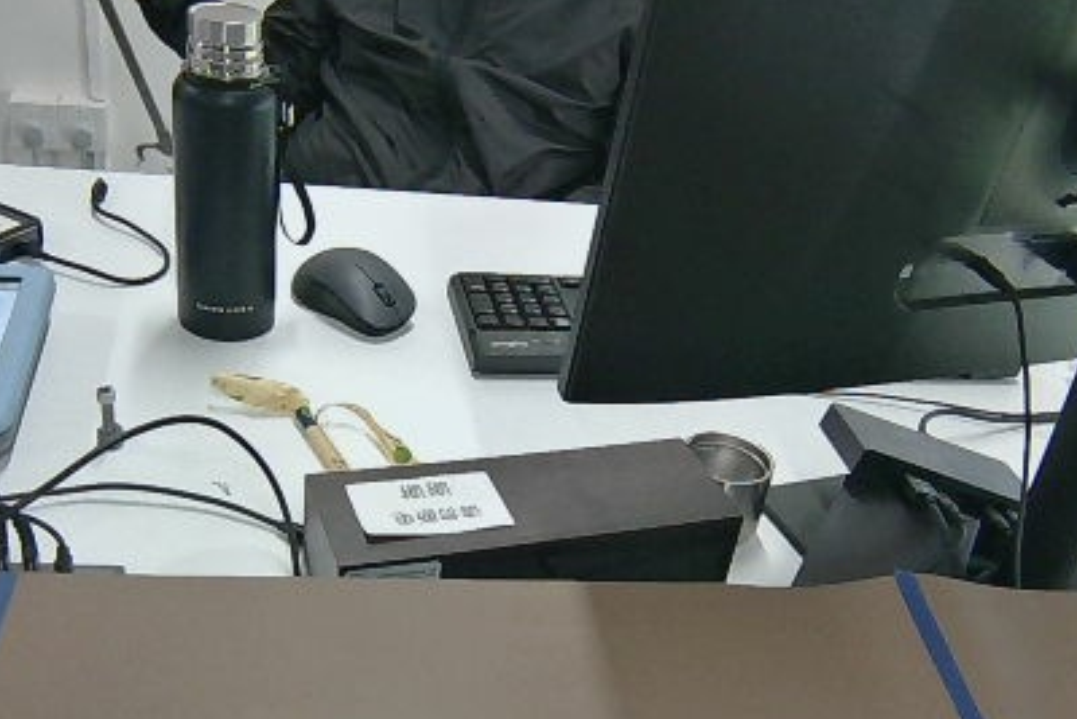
Q1. If the black bottle located at 222,95 and the monitor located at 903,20 were lined up directly in front of the lens without changing how far each is from it, which would stay fully visible, the monitor or the black bottle located at 222,95?
Options: the monitor | the black bottle
A1. the monitor

Q2. Suppose a light puff of air blows the black bottle located at 222,95 slightly toward the camera's right. Do the black bottle located at 222,95 and the monitor end up closer together or further apart?
Options: closer together | further apart
A2. closer together

Q3. First claim: the black bottle located at 222,95 is not nearer the camera than the monitor. Second claim: the monitor is not nearer the camera than the black bottle located at 222,95. Which is accurate, the first claim or the second claim?
Options: the first claim | the second claim
A3. the first claim

Q4. If you read the photo like a line of English text, does the monitor come after or before the middle?
Options: after | before
A4. after

